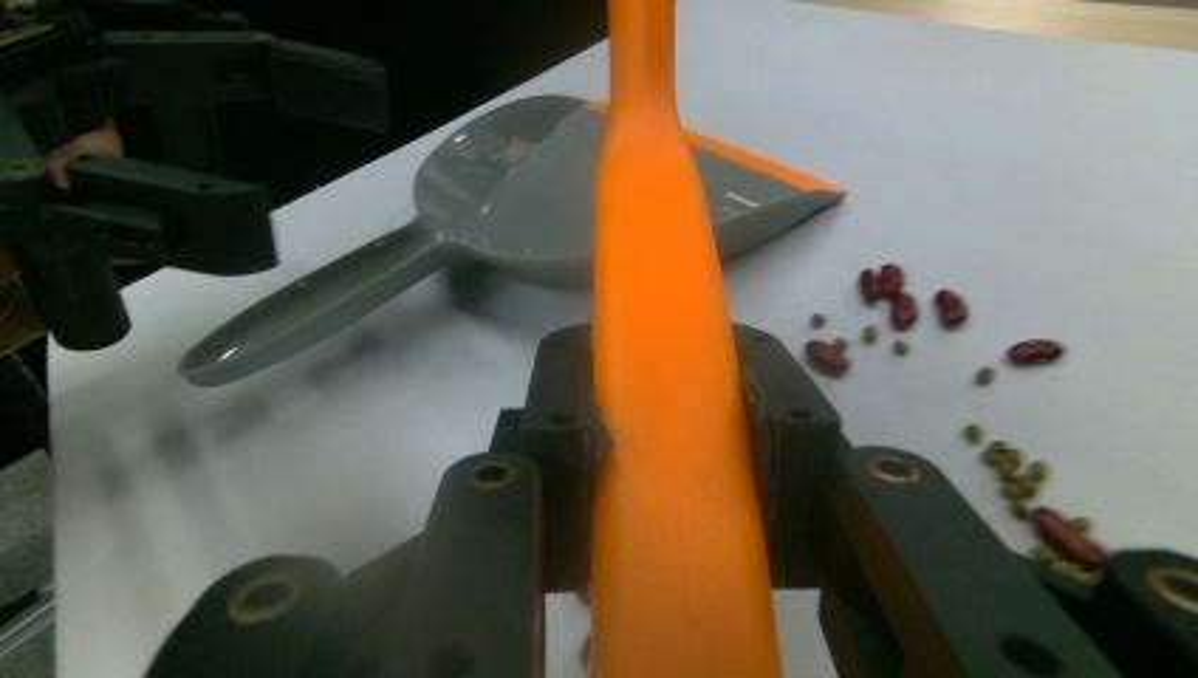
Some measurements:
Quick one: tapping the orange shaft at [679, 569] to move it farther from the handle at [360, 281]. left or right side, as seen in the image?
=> Left.
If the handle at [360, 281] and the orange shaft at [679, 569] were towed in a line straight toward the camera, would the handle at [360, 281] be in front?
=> No.
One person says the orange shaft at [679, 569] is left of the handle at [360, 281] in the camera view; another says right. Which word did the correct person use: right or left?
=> Right.
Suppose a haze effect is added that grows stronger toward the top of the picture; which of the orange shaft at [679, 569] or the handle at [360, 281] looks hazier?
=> The handle.
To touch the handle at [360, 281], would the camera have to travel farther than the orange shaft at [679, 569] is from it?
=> Yes.
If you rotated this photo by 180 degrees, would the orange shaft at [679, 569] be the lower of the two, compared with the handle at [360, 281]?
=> No.
